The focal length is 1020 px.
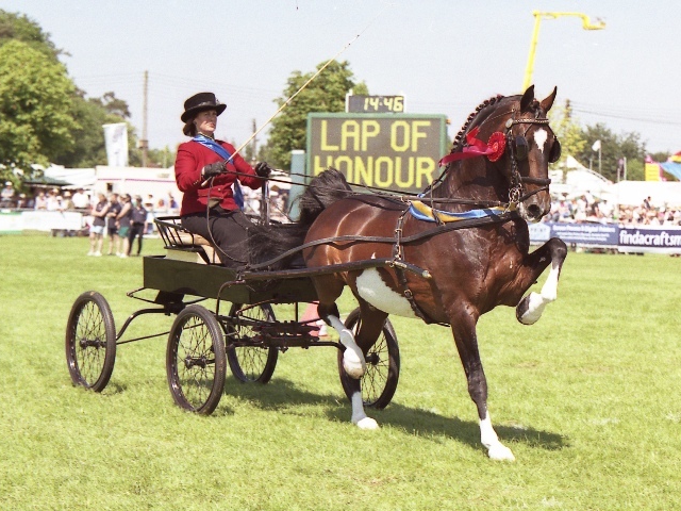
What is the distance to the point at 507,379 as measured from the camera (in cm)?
1024

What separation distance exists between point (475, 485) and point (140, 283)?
1477cm

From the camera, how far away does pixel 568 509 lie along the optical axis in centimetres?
564

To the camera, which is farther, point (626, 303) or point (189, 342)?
point (626, 303)

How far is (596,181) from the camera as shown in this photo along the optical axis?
6546 cm

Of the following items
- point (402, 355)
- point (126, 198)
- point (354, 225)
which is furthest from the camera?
point (126, 198)

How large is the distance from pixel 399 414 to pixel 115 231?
22.0 meters

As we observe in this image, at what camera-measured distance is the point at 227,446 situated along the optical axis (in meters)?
7.09

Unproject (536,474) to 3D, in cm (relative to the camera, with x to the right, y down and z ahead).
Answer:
(122, 136, 636)

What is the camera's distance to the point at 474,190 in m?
7.00

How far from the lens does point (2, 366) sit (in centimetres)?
1035

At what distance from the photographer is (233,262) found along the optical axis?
859 centimetres

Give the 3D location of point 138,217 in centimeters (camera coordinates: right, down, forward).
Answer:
(-569, -107, 2886)

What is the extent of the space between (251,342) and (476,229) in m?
2.45

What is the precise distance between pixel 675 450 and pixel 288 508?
298 centimetres

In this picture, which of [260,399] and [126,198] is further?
[126,198]

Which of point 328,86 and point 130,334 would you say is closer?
point 130,334

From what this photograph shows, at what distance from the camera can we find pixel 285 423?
7952 mm

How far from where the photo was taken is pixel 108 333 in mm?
8833

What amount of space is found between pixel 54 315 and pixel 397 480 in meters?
9.61

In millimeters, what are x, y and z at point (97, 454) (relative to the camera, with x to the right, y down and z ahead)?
(-1616, 1319, 6795)

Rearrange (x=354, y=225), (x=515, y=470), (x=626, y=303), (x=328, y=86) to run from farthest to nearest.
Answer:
(x=328, y=86) → (x=626, y=303) → (x=354, y=225) → (x=515, y=470)

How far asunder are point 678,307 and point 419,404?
396 inches
